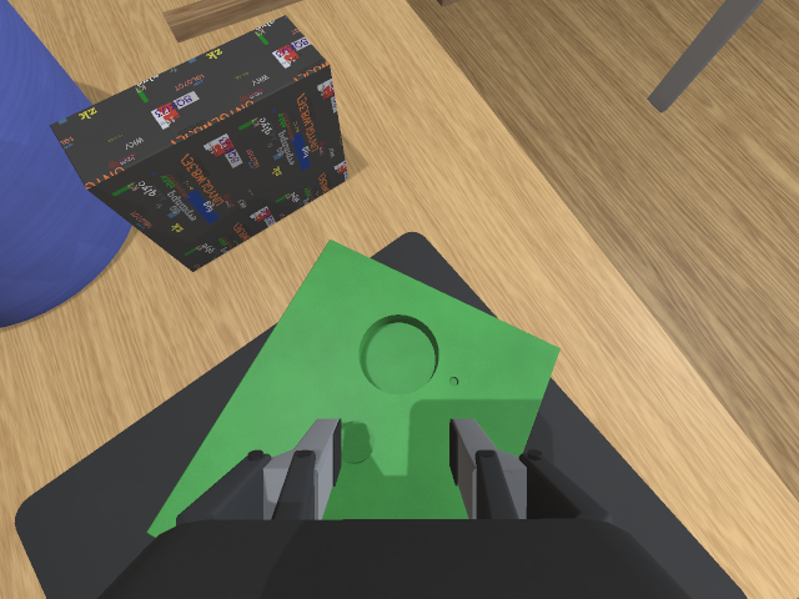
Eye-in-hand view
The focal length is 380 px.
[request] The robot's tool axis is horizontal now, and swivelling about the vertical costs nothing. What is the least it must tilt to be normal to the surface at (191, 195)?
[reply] 0 deg.
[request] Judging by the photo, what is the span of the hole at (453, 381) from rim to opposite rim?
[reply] 0.5cm.
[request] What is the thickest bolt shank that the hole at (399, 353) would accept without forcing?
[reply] 4.4cm.
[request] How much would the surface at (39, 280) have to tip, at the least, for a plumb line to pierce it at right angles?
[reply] 86 deg.
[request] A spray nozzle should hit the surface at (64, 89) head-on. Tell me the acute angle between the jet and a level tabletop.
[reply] 4 deg.
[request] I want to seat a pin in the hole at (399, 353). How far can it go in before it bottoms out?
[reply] 1.8cm.
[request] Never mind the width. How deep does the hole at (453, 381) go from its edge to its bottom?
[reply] 0.4cm.
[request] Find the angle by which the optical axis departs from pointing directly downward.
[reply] 18 deg.
